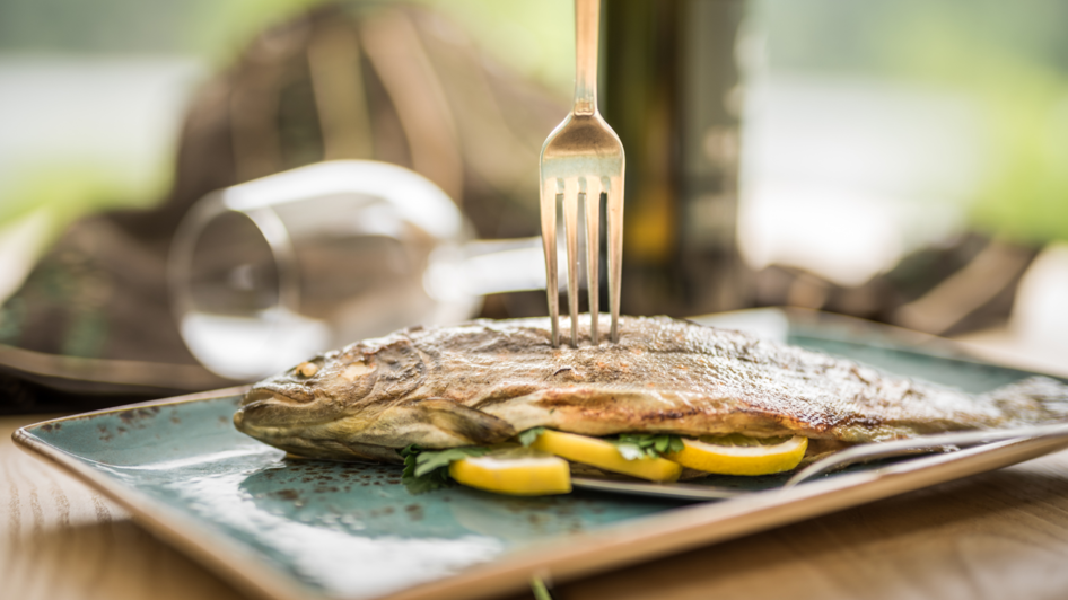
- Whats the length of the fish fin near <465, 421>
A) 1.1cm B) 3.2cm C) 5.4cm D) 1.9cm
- B) 3.2cm
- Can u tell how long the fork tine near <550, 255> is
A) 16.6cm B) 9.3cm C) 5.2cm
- C) 5.2cm
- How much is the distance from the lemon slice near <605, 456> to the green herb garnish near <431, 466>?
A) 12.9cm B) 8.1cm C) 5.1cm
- C) 5.1cm
